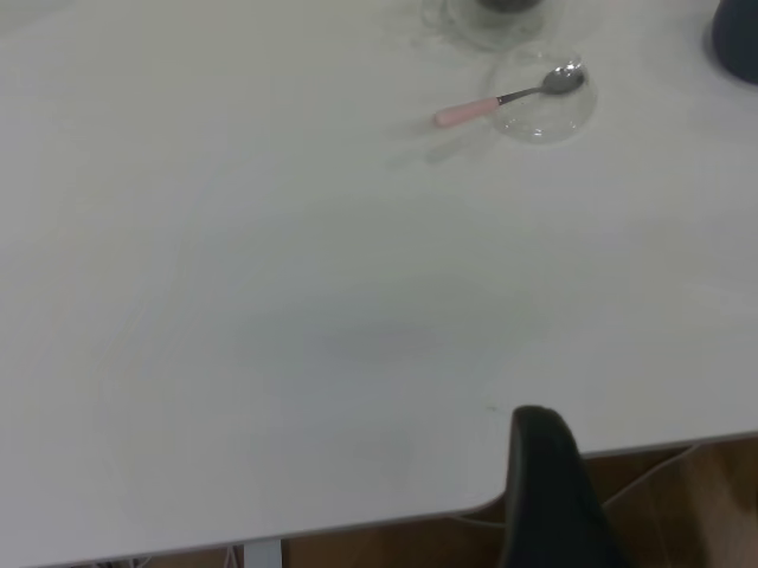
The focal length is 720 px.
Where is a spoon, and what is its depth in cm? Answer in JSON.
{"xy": [564, 79], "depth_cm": 58.3}
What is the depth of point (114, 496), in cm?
45.9
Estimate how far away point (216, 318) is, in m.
0.506
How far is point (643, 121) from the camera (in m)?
0.565
